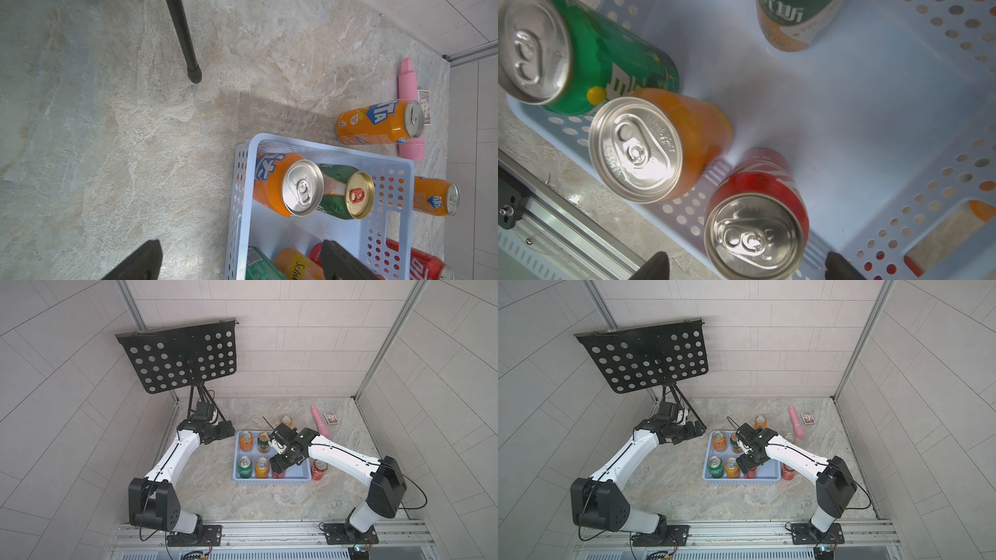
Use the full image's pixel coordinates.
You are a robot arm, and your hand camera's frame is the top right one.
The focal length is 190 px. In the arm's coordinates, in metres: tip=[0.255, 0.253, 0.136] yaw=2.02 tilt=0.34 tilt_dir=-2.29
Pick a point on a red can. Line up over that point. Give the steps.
Red can: pixel (756, 220)
Where the gripper would land: (750, 248)
Offset right in the image ≈ 0.003 m
Offset up in the image ≈ 0.016 m
Image right, in the arm's axes = (cos(yaw), sin(yaw)) = (cos(2.02), sin(2.02)) = (-0.434, 0.901)
Image up, in the arm's axes = (-sin(yaw), cos(yaw)) = (-0.901, -0.434)
Move = offset right · image right + offset up · image up = 0.003 · (-0.434, 0.901) + 0.016 · (-0.901, -0.434) = (-0.016, -0.004) m
Goal = tip + move = (0.255, 0.253) + (-0.016, -0.004) = (0.239, 0.249) m
Length of the move = √((-0.016)² + (-0.004)²) = 0.016 m
Lined up before the move (within 0.02 m)? 0.016 < 0.02, so yes
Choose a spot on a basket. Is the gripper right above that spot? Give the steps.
Basket: pixel (963, 64)
Where the gripper would land: (750, 248)
Offset right in the image ≈ 0.167 m
Offset up in the image ≈ 0.110 m
Image right, in the arm's axes = (cos(yaw), sin(yaw)) = (cos(2.02), sin(2.02)) = (-0.434, 0.901)
Image up, in the arm's axes = (-sin(yaw), cos(yaw)) = (-0.901, -0.434)
Move = offset right · image right + offset up · image up = 0.167 · (-0.434, 0.901) + 0.110 · (-0.901, -0.434) = (-0.172, 0.103) m
Goal = tip + move = (0.255, 0.253) + (-0.172, 0.103) = (0.083, 0.356) m
Length of the move = √((-0.172)² + 0.103²) = 0.200 m
Lined up (within 0.02 m)? 0.200 ≥ 0.02, so no
